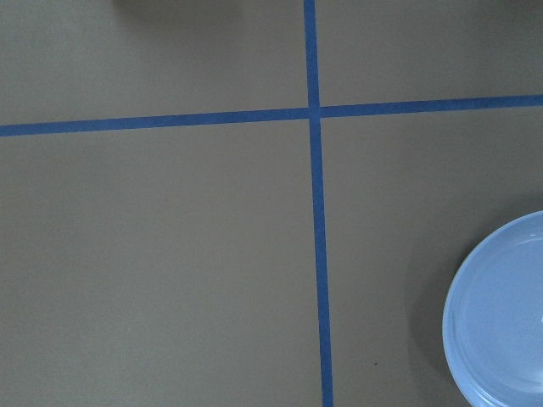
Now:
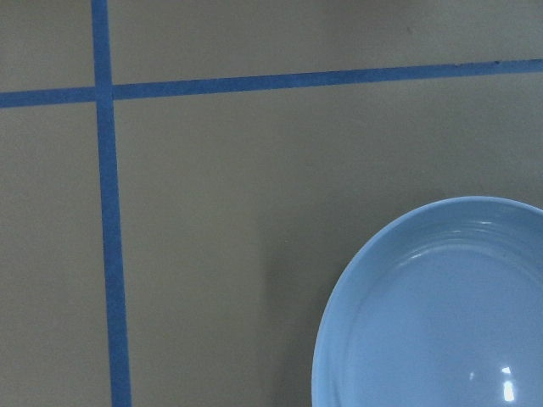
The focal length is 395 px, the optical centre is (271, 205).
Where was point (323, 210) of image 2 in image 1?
[459, 204]
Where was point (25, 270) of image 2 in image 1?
[268, 229]
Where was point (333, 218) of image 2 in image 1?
[466, 209]
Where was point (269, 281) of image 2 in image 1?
[417, 248]
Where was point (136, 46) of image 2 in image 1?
[336, 76]
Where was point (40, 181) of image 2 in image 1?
[274, 173]
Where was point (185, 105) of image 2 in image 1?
[369, 123]
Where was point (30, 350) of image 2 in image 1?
[271, 276]
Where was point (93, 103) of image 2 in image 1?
[307, 120]
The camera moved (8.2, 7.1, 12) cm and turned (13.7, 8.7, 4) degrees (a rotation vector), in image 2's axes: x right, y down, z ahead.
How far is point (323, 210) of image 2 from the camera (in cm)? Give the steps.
Same point in image 1: (459, 204)
Lens distortion: small
Corrected for the turn = (459, 204) rotated by (-13.7, -8.7, -4) degrees = (396, 287)
Disparity in y = 287 - 210 = 77 px
Pixels from centre = 287 - 205 = 82 px
Depth = (focal length * move down - pixels from centre * move ahead) / disparity = (395 * 7.1 - 82 * 12) / 77 = (2804.5 - 984) / 77 = 1820.5 / 77 = 23.6 cm
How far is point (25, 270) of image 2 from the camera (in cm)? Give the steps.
Same point in image 1: (268, 229)
Lens distortion: small
Corrected for the turn = (268, 229) rotated by (-13.7, -8.7, -4) degrees = (211, 331)
Disparity in x = 211 - 25 = 186 px
Pixels from centre = 211 - 271 = -60 px
Depth = (focal length * move right - pixels from centre * move ahead) / disparity = (395 * 8.2 - (-60) * 12) / 186 = (3239 - (-720)) / 186 = 3959 / 186 = 21.3 cm
